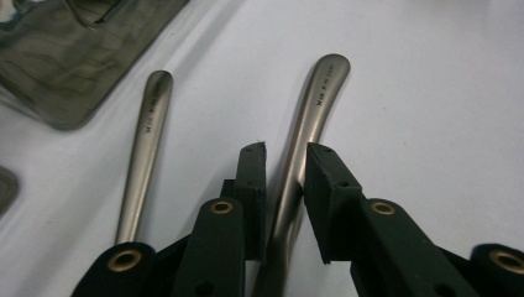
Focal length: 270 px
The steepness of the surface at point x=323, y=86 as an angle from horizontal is 1 deg.
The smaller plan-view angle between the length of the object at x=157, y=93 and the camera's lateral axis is 90 deg.
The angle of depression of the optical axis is 64 deg.
